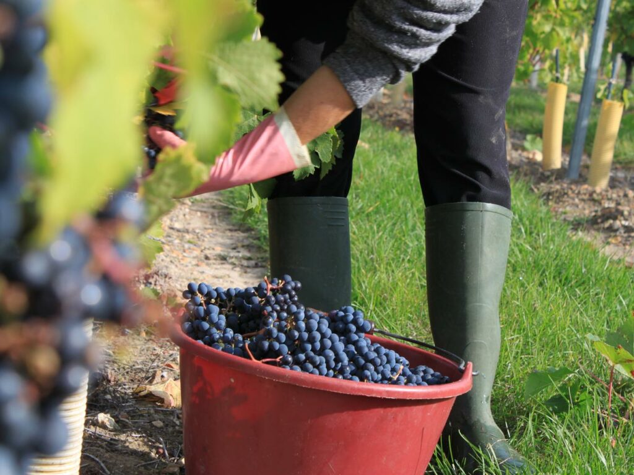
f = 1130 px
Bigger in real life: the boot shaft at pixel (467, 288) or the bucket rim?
The bucket rim is physically larger.
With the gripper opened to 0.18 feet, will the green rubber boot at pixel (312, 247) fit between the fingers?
No
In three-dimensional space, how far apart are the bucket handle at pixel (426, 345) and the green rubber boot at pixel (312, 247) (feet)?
Just about 0.9 feet.
